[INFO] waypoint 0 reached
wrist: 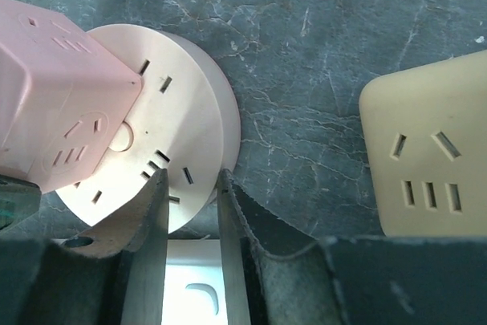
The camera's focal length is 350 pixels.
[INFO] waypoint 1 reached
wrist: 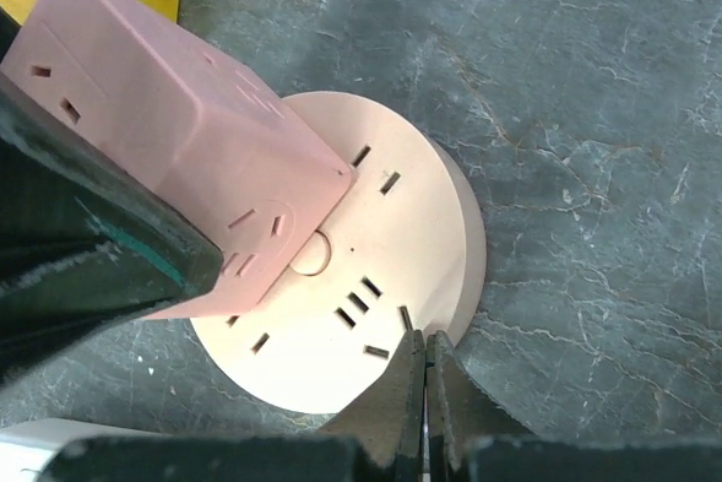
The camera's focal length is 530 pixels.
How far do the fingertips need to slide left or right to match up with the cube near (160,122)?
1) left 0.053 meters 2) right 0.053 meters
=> 1
